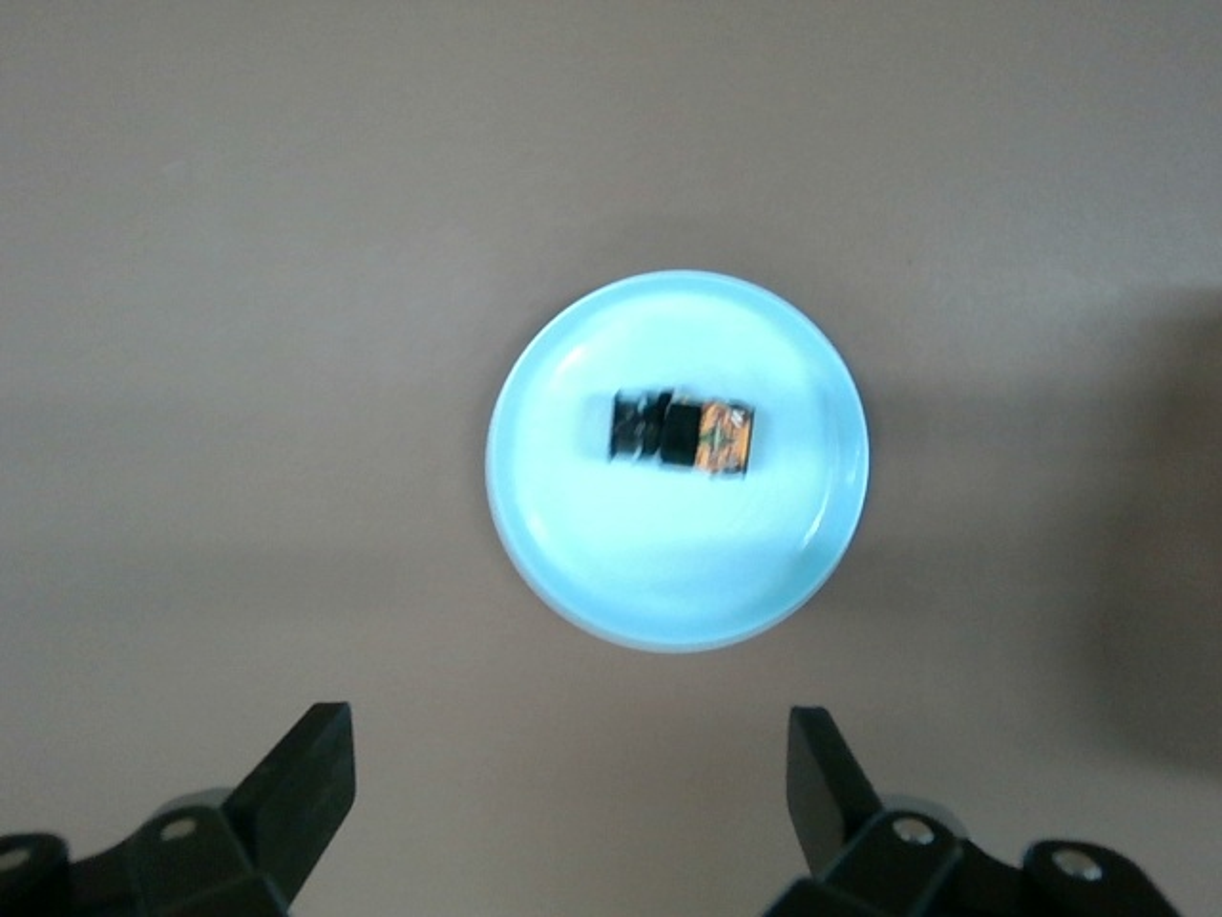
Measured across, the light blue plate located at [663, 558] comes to 18.7 centimetres.
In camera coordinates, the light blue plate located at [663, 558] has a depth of 38.2 centimetres.
